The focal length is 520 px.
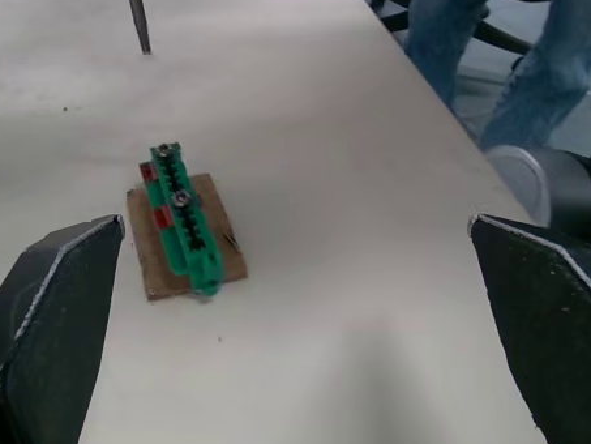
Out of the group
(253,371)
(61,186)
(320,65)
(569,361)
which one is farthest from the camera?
(320,65)

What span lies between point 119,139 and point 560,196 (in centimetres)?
26.2

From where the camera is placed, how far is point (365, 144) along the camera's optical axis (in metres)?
0.188

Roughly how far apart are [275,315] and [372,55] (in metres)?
0.136

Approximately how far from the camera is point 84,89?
0.195 metres

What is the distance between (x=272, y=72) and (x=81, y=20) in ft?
0.308

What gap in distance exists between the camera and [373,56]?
22.6 centimetres

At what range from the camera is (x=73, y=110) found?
0.610 ft

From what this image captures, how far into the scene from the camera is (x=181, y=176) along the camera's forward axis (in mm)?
146

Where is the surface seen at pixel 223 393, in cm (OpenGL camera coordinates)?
(-1.8, -4.1, -12.6)

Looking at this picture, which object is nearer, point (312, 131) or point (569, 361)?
point (569, 361)

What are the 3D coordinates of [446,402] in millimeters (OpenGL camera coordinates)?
(36, -44, -130)

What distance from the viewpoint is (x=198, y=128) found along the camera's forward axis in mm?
186

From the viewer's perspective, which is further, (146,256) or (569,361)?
(146,256)

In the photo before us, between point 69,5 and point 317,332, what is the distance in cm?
19.8

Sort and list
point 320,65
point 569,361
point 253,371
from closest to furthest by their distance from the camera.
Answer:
point 569,361
point 253,371
point 320,65

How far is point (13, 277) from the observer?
68mm

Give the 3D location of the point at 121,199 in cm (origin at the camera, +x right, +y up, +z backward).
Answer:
(-5.6, 0.7, -16.2)

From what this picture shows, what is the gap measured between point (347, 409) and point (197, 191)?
0.078m

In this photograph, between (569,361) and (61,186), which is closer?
(569,361)

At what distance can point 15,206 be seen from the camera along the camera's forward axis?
15.6cm

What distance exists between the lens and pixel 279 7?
0.249 meters

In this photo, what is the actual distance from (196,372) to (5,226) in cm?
7.6
